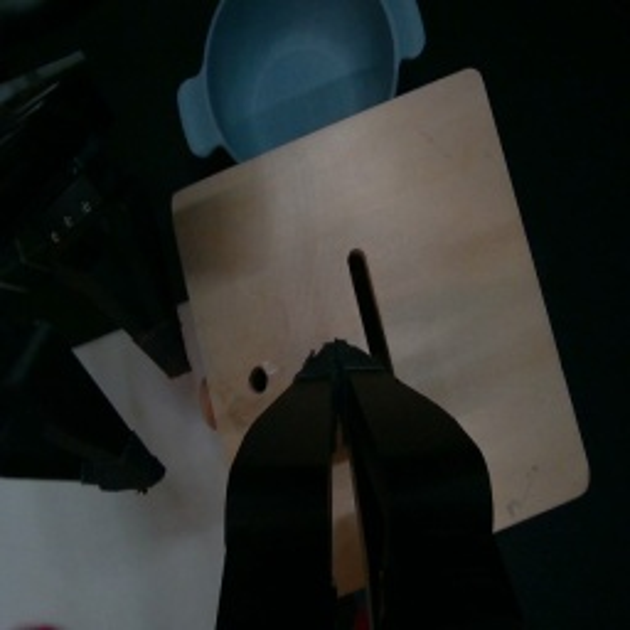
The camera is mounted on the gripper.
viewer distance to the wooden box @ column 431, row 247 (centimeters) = 18.1
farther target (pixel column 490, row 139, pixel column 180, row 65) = pixel column 180, row 65
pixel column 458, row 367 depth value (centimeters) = 17.6
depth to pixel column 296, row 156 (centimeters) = 18.7
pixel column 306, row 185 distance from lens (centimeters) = 18.5
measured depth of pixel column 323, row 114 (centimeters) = 28.6
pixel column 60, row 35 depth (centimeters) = 30.5
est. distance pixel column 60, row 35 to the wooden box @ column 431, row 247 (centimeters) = 32.1
